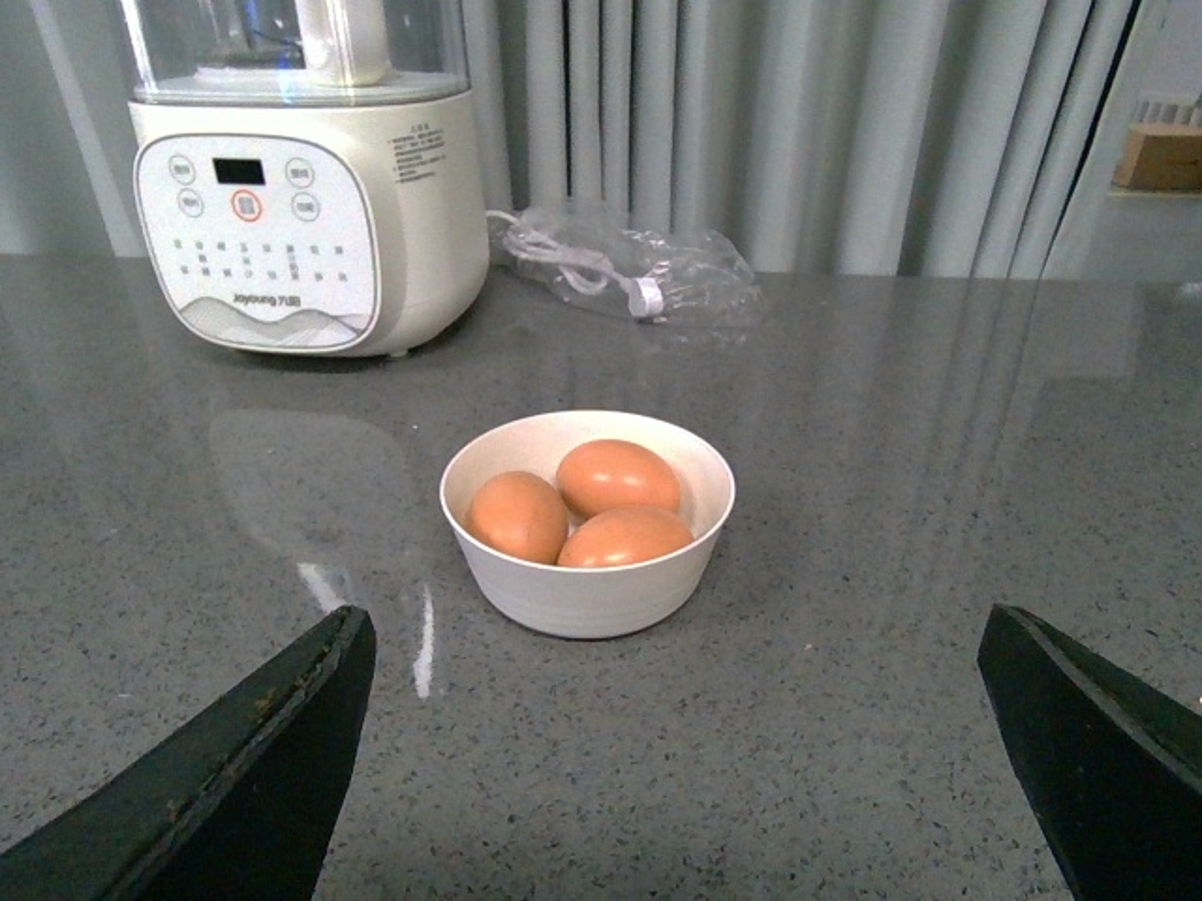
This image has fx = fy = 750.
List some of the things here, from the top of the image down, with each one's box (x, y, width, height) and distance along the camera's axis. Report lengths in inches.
clear plastic bag: [488, 201, 271, 126]; 25.8 in
white power cord: [486, 210, 177, 109]; 25.7 in
white bowl: [439, 411, 295, 227]; 10.7 in
brown egg: [556, 439, 126, 81]; 12.8 in
brown egg: [464, 471, 105, 94]; 11.5 in
brown egg: [558, 505, 135, 64]; 11.0 in

